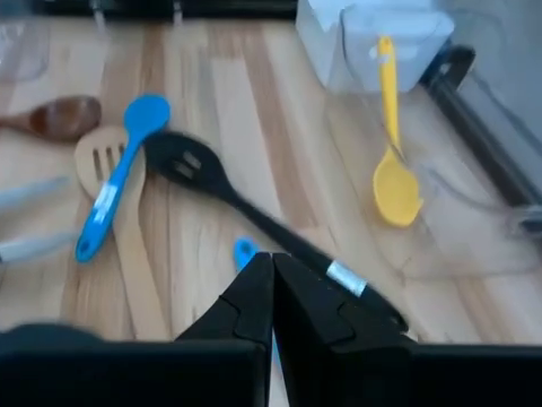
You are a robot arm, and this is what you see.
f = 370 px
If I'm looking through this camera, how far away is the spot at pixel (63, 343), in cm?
19.8
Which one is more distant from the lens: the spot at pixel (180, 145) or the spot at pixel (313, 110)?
spot at pixel (313, 110)
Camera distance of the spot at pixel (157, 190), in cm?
32.3
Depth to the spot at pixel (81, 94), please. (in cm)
39.2
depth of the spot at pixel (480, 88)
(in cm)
46.5
